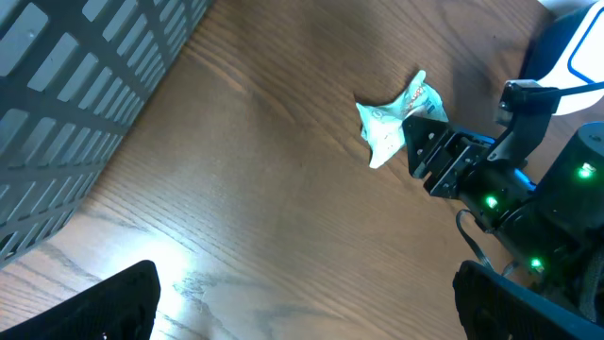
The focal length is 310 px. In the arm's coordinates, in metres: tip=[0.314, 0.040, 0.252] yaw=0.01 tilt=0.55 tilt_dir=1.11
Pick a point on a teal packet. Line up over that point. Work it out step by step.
Teal packet: pixel (418, 102)
Spot straight below the gripper: (241, 206)
Offset right in the image: about 0.212 m
Offset up in the image: about 0.129 m
Image right, in the arm's axes = (cos(yaw), sin(yaw)) = (cos(0.01), sin(0.01)) = (1.000, 0.010)
Image up, in the arm's axes = (-sin(yaw), cos(yaw)) = (-0.010, 1.000)
Move = offset right * image right + offset up * image up = 0.212 * (1.000, 0.010) + 0.129 * (-0.010, 1.000) = (0.211, 0.131) m
Goal = tip + move = (0.314, 0.040) + (0.211, 0.131) = (0.525, 0.171) m
Length of the move = sqrt(0.211^2 + 0.131^2) = 0.248 m
Lined up to begin with (within 0.02 m)? 0.248 >= 0.02, so no
